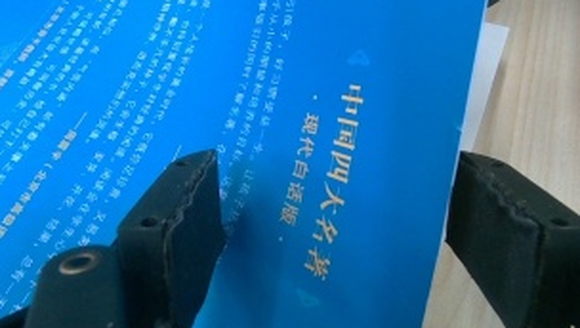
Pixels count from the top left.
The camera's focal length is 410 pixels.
Next, the distance between the surface at 233,275 and the surface at 124,252.
Answer: 0.033 m
How much extra distance from the camera does the surface at 250,325 have compared with the surface at 124,252?
Answer: 0.024 m
How far off is the surface at 424,153 from the surface at 250,325?
Answer: 0.050 m
What distance separates the surface at 437,309 from the camera?
Answer: 0.127 m
Is it the case that the surface at 233,275 lies farther from the camera than the surface at 538,65? Reply YES or NO.
Answer: NO
